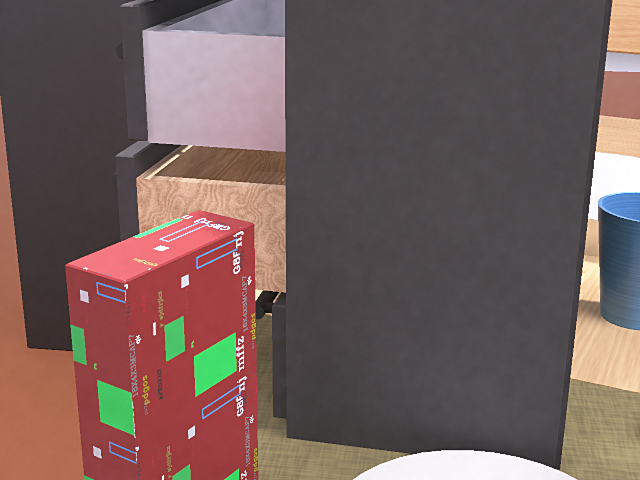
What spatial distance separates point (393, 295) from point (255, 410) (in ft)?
0.354

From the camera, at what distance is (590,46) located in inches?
19.88

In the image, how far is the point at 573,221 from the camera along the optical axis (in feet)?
1.767

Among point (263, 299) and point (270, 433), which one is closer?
point (270, 433)

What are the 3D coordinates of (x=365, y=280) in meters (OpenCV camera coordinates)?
(0.027, 0.024, 0.578)

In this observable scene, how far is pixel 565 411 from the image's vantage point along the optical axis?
1.911 feet

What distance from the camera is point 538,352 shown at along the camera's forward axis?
570 millimetres

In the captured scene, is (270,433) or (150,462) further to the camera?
(270,433)

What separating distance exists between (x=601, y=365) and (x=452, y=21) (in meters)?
0.326

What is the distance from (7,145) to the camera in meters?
1.945

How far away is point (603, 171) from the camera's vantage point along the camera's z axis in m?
1.103

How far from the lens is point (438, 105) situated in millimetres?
532

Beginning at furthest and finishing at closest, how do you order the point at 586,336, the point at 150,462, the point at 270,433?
the point at 586,336, the point at 270,433, the point at 150,462

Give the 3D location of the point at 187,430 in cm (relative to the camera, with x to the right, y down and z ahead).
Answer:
(-6.6, 9.5, 48.5)

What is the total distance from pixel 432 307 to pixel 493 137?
0.355 ft

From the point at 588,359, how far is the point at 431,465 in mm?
210

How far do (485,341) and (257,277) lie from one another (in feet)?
0.473

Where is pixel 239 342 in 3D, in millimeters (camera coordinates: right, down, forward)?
(-42, 53, 508)

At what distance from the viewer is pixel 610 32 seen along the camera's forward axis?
2120 millimetres

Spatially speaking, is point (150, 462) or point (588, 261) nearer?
point (150, 462)

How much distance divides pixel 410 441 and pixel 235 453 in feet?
0.431

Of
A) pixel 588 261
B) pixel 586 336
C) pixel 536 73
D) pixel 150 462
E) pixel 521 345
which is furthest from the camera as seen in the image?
pixel 588 261

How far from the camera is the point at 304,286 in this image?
0.588 meters
